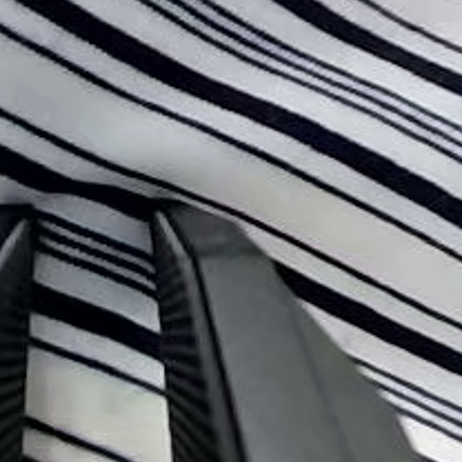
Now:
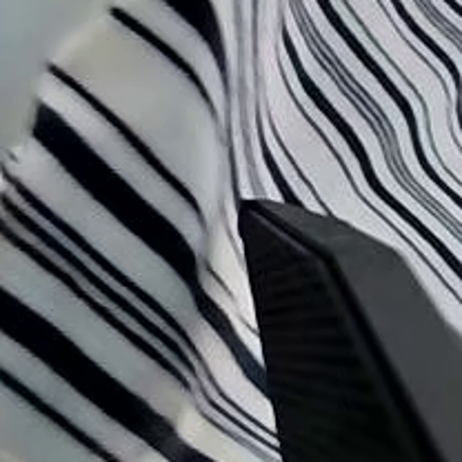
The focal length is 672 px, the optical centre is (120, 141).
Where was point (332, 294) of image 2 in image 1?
on the gripper
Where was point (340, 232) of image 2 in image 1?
on the gripper
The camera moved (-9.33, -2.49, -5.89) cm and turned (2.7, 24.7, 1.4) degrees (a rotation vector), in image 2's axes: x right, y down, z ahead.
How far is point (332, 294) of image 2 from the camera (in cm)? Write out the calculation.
In image 1: it moves with the camera, so can't triangulate
Depth by eye ≈ 6.9 cm
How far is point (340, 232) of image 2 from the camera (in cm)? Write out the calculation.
In image 1: it moves with the camera, so can't triangulate
Depth by eye ≈ 7.8 cm
